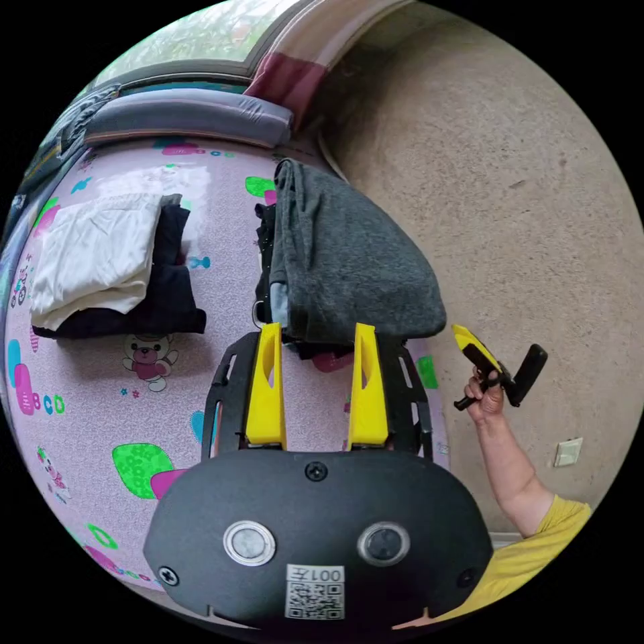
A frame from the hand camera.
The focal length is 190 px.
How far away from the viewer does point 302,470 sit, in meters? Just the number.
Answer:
0.046
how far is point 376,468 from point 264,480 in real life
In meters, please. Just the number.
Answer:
0.033
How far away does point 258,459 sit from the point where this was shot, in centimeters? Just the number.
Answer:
4.7
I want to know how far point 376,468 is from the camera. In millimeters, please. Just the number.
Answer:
46
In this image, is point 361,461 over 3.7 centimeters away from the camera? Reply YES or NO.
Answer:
YES
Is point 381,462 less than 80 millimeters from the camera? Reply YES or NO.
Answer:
YES
